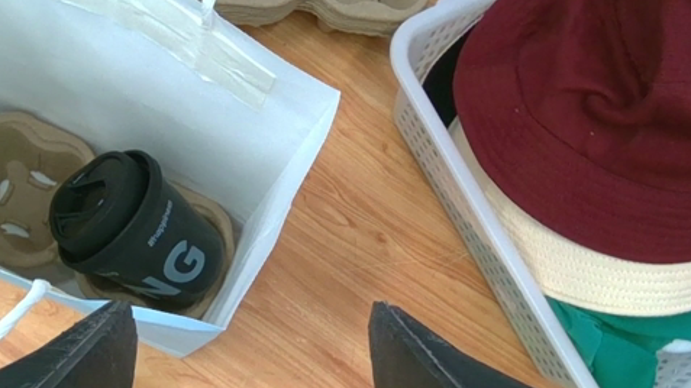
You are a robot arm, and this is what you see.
In this shot, the vertical image direction of the maroon hat with respect to the takeout coffee is up.
In this photo, the way the maroon hat must go, left or right, to reach the takeout coffee is left.
